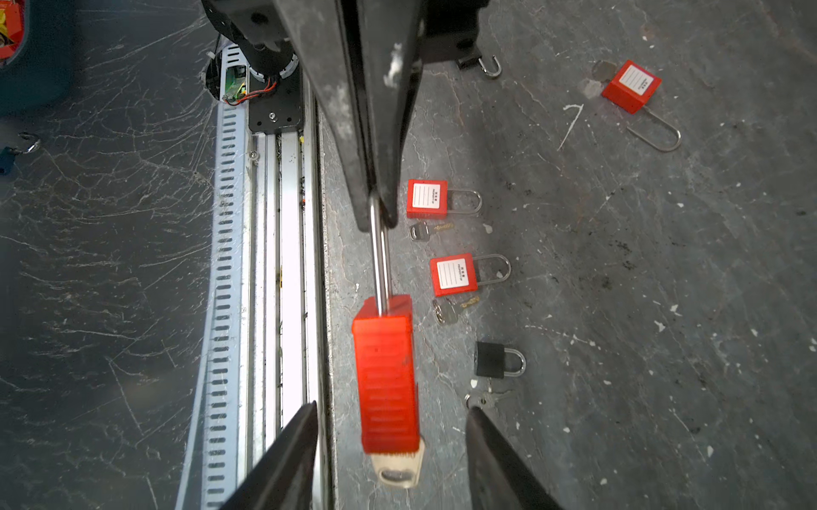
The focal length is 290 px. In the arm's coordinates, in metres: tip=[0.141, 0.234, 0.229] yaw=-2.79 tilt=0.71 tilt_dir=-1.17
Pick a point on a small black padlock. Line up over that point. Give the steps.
Small black padlock: pixel (491, 360)
Going straight down, the gripper lands at: (388, 414)
Error right in the picture: about 0.097 m
Error up in the picture: about -0.003 m
Picture right, in the arm's axes = (cos(yaw), sin(yaw)) = (cos(-2.79), sin(-2.79)) = (-0.939, -0.344)
Picture up, in the arm's axes = (-sin(yaw), cos(yaw)) = (0.344, -0.939)
Move = error right * picture right + error up * picture up = 0.097 * (-0.939, -0.344) + (-0.003) * (0.344, -0.939) = (-0.092, -0.031) m
Target = tip + move = (0.141, 0.234) + (-0.092, -0.031) = (0.049, 0.203) m
Length of the move = sqrt((-0.092)^2 + (-0.031)^2) = 0.097 m
Lined up to begin with (within 0.02 m)? 0.097 >= 0.02, so no
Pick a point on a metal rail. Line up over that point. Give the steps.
Metal rail: pixel (284, 221)
Going straight down, the gripper lands at: (388, 414)
Error right in the picture: about -0.136 m
Error up in the picture: about 0.148 m
Picture right, in the arm's axes = (cos(yaw), sin(yaw)) = (cos(-2.79), sin(-2.79)) = (-0.939, -0.344)
Picture up, in the arm's axes = (-sin(yaw), cos(yaw)) = (0.344, -0.939)
Move = error right * picture right + error up * picture up = -0.136 * (-0.939, -0.344) + 0.148 * (0.344, -0.939) = (0.179, -0.092) m
Target = tip + move = (0.141, 0.234) + (0.179, -0.092) = (0.320, 0.142) m
Length of the move = sqrt(0.179^2 + (-0.092)^2) = 0.201 m
Lined up to begin with (within 0.02 m)? 0.201 >= 0.02, so no
